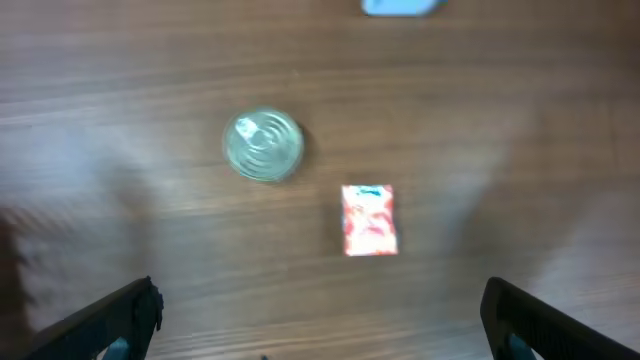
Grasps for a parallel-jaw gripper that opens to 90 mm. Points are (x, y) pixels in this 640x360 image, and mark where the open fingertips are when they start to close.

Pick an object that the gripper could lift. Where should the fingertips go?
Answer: [[331, 221], [393, 217]]

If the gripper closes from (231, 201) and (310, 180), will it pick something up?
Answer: No

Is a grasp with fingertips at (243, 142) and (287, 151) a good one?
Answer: No

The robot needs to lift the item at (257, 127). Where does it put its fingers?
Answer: [[222, 151], [306, 146]]

